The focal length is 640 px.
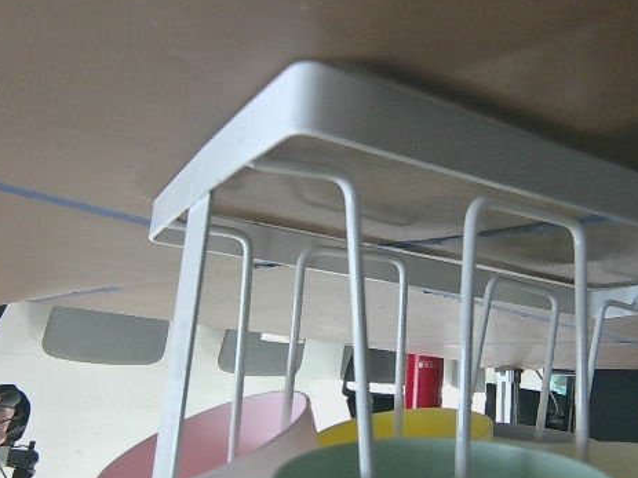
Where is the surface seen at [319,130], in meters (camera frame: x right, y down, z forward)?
(0.000, -0.020, 0.120)

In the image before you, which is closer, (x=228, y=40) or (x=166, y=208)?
(x=228, y=40)

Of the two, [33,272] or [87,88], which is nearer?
[87,88]

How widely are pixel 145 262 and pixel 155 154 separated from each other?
18.1 centimetres

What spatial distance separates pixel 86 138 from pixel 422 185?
0.309ft

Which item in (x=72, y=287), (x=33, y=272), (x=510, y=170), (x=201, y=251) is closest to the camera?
(x=510, y=170)

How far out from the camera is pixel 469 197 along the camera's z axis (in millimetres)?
196

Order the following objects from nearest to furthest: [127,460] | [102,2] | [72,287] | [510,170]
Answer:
[102,2], [510,170], [127,460], [72,287]

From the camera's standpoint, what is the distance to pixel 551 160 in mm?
146

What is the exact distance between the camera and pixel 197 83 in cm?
13.8

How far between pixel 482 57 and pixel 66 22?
75mm

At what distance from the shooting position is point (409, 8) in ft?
0.340

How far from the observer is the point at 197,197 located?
0.568 ft

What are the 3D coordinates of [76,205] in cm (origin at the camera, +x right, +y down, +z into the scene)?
(-9.1, -1.2, 25.0)

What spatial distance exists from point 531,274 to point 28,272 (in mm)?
312

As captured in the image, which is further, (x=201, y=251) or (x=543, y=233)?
(x=543, y=233)

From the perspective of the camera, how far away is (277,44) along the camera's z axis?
11.9cm

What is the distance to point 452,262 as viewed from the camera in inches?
11.34

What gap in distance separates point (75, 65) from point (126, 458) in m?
0.160

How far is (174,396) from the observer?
16.2cm

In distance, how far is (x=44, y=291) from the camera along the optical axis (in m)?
0.523

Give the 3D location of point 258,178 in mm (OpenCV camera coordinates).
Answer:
(-18, -18, 197)
